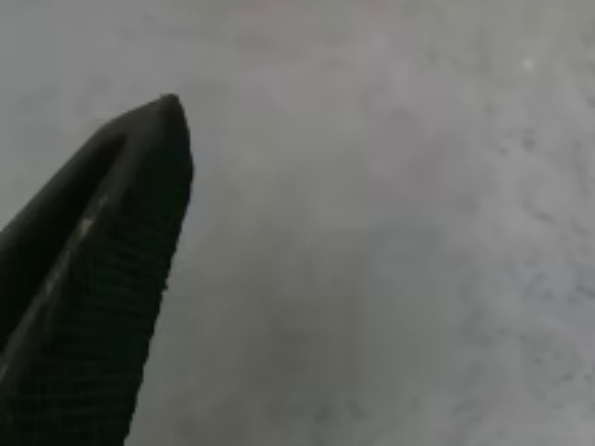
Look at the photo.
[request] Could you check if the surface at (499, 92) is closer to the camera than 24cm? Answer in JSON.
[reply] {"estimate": false}
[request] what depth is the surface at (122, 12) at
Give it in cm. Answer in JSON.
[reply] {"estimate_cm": 46.2}
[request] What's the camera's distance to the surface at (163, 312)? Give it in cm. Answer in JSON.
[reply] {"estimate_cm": 40.4}
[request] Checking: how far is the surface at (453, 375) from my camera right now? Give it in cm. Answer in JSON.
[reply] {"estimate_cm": 37.3}
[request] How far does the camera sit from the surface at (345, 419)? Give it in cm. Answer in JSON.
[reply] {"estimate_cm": 37.5}
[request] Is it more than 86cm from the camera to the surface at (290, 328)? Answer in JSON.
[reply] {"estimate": false}
